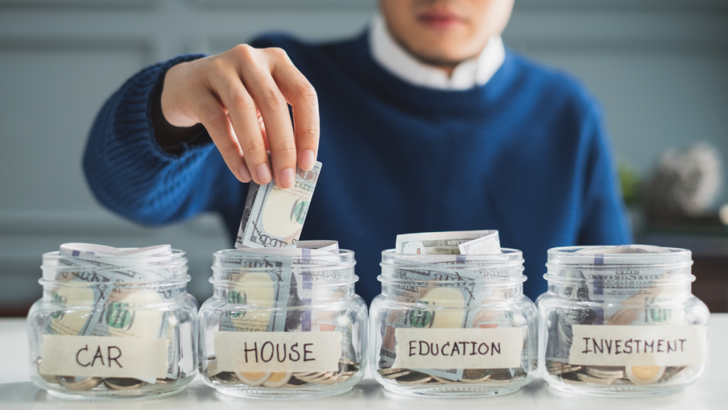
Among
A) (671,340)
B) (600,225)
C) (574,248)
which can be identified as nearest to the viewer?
(671,340)

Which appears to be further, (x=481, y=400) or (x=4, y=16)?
(x=4, y=16)

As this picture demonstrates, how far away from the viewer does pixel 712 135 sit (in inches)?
106

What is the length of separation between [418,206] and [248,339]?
33.6 inches

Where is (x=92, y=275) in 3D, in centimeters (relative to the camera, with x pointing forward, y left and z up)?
(48, 22, -6)

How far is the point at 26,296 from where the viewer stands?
2666 millimetres

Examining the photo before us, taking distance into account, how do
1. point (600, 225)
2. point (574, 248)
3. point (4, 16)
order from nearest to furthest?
point (574, 248)
point (600, 225)
point (4, 16)

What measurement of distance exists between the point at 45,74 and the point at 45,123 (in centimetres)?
22

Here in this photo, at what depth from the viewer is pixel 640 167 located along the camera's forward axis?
8.88 feet

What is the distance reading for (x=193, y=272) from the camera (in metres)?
2.64

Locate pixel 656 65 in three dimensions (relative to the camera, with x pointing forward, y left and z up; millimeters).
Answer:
(2670, -1347, 643)

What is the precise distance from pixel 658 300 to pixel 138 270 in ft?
1.41

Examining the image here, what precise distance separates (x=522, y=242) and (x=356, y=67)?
566 millimetres

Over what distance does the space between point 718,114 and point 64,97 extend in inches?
118

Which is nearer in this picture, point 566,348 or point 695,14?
point 566,348

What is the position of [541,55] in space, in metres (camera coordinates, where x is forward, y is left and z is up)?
(2.70, -0.83, 0.70)

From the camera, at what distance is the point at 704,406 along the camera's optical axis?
0.46 metres

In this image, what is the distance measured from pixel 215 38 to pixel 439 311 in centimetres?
241

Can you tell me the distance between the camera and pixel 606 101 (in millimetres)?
2688

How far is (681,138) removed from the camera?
8.81 feet

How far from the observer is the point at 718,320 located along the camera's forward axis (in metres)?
0.81

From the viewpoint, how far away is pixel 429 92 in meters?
1.32

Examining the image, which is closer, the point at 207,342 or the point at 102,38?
the point at 207,342
